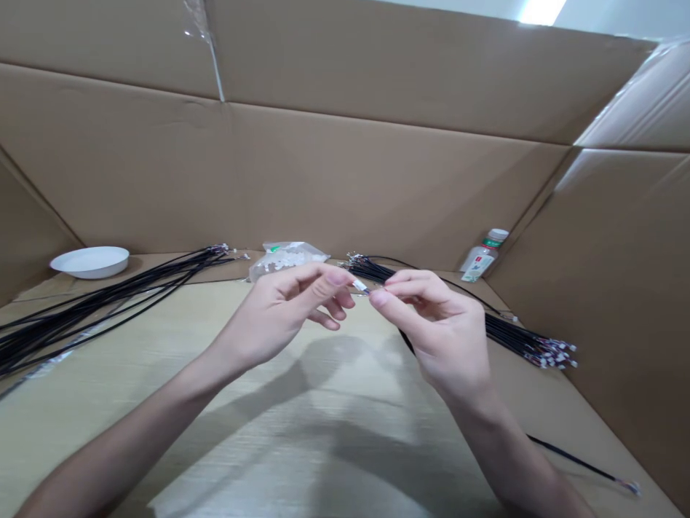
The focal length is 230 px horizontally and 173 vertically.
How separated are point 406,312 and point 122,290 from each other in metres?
0.603

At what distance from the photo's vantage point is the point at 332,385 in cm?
34.4

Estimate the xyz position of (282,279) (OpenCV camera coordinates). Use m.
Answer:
(-0.048, 0.021, 0.177)

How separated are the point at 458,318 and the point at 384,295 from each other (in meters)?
0.058

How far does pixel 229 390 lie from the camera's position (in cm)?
32.7

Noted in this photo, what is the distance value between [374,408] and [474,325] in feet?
0.902

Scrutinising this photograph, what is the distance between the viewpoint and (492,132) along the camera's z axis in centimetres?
45.5

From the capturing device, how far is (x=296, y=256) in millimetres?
654

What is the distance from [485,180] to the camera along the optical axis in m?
0.527

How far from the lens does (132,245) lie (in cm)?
62.1

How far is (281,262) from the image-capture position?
644 mm

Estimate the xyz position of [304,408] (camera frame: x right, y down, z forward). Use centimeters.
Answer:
(-5.7, 27.8, 31.2)

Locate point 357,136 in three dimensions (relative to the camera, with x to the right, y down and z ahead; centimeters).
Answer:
(2.5, -33.4, 48.4)

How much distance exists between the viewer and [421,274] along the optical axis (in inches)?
7.84

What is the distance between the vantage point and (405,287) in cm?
17.6

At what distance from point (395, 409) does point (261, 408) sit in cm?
18.9

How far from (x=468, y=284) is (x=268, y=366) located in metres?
0.578

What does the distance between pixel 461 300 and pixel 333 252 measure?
0.570 meters
